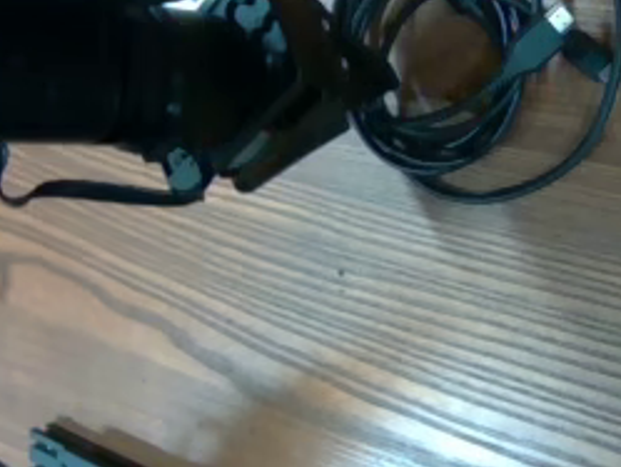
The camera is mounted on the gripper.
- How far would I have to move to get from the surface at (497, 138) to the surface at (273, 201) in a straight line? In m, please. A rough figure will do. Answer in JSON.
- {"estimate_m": 0.17}
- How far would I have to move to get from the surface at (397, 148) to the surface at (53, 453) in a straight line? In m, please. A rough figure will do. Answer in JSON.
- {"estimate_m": 0.38}
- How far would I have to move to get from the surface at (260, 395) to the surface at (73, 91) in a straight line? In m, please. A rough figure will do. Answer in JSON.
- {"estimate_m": 0.30}
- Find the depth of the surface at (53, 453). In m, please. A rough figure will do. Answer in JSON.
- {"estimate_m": 0.66}
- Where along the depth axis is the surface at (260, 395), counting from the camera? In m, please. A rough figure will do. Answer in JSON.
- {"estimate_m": 0.54}
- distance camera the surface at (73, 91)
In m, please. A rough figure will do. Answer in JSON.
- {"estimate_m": 0.29}
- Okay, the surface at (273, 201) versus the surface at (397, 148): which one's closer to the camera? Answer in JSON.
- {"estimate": "surface at (397, 148)"}
